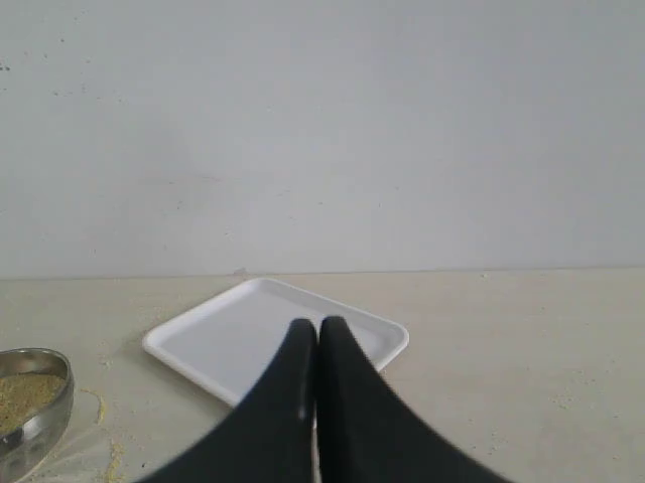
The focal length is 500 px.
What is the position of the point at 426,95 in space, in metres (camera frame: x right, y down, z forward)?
(0.130, -0.154, 0.611)

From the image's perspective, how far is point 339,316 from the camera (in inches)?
23.48

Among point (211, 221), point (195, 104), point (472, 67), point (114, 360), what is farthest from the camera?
point (211, 221)

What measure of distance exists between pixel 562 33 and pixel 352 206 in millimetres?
320

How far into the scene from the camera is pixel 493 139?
2.037 ft

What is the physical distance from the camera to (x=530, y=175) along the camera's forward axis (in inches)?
24.89

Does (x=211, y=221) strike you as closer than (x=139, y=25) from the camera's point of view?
No

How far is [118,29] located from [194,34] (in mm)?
98

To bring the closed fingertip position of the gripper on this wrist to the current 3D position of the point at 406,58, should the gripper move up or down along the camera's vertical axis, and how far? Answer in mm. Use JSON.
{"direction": "up", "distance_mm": 226}

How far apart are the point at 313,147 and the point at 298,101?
0.062 meters

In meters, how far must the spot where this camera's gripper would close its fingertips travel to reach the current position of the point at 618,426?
0.400

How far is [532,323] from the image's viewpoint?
0.556 m

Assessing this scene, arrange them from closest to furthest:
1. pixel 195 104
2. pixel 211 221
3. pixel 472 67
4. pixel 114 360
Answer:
pixel 114 360, pixel 472 67, pixel 195 104, pixel 211 221

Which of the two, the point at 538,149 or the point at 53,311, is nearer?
the point at 538,149

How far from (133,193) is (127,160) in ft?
0.158

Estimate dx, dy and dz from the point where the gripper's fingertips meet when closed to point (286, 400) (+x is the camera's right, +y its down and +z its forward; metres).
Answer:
(-0.005, -0.003, -0.039)

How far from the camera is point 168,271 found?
29.37 inches

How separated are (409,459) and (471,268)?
653 mm

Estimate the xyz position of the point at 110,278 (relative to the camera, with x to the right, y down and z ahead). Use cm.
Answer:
(-32.0, 8.7, 76.1)

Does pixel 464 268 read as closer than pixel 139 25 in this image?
No

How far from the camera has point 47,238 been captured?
751 millimetres

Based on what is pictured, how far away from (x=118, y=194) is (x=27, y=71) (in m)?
0.194

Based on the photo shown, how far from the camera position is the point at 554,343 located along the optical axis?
520 mm

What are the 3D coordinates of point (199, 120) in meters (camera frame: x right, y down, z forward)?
(-0.161, -0.133, 0.658)

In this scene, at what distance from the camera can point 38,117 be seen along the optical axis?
683 mm

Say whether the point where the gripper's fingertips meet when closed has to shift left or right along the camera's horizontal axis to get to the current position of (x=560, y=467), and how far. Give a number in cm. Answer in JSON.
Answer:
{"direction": "right", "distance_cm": 18.0}

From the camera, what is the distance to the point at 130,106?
0.662 meters
